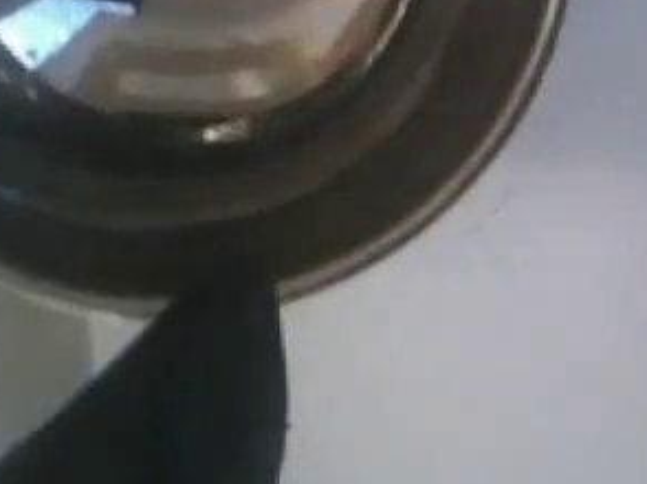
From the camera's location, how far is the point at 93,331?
0.740 ft

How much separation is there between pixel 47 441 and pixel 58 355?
14.0cm

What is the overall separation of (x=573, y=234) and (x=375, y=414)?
0.173 ft

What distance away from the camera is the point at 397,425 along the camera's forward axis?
221mm

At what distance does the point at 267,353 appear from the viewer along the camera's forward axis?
0.383 feet

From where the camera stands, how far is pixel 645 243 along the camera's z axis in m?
0.210

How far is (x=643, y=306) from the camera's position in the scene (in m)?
0.212

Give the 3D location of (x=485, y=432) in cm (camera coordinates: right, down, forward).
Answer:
(3.2, 3.7, 22.0)

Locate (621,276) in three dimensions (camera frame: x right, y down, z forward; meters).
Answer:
(0.059, 0.007, 0.211)

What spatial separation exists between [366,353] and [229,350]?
118mm

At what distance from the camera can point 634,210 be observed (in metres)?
0.209

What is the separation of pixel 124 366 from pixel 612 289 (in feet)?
0.438

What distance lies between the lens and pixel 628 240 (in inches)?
8.26

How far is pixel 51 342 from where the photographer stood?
0.743 feet

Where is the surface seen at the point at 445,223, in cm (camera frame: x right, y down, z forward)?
(2.4, -0.4, 21.4)

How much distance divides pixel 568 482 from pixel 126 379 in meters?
0.142

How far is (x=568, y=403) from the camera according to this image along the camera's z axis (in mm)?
217
